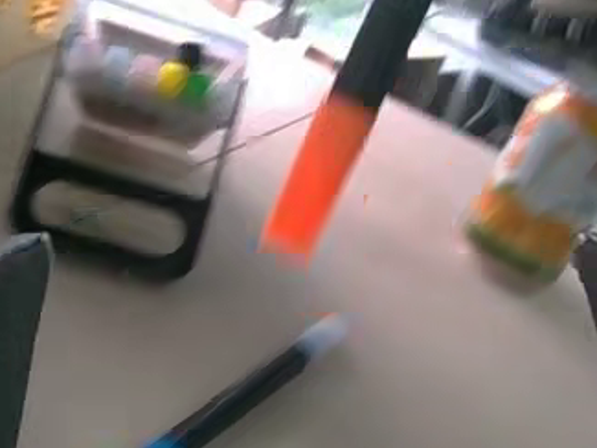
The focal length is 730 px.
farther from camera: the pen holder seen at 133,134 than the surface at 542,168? No.
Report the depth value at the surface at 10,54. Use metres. Approx. 0.410 metres.
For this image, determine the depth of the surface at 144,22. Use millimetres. Approx. 286 millimetres.
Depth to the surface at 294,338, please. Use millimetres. Approx. 291 millimetres.
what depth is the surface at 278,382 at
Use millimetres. Approx. 259 millimetres.
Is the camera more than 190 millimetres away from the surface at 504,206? Yes.
